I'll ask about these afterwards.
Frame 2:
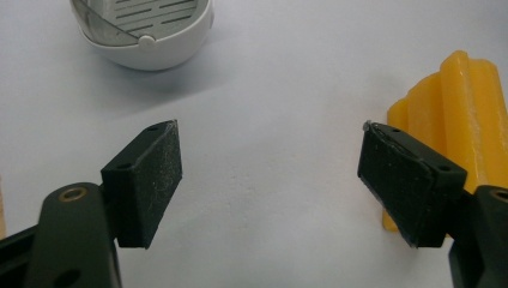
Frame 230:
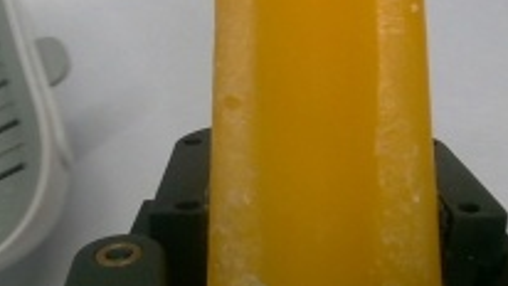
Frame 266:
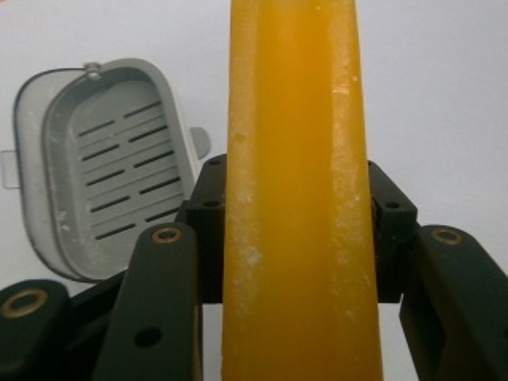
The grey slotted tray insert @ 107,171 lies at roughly 0.201 m from the camera.
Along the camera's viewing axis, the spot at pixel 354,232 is 0.073 m out.
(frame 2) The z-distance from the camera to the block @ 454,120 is 0.147 m.
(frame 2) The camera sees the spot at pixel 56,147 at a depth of 0.162 m.
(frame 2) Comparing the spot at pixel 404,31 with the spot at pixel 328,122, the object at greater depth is the spot at pixel 404,31.
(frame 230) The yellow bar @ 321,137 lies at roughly 0.075 m from the camera.
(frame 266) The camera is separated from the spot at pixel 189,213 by 0.084 m.
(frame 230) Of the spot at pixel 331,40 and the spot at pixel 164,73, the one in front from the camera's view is the spot at pixel 331,40.
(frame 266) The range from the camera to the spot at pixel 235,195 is 0.076 m.
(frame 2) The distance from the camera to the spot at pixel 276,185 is 0.176 m.
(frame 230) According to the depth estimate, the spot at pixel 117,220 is 0.220 m from the camera.
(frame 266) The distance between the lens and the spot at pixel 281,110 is 0.078 m.
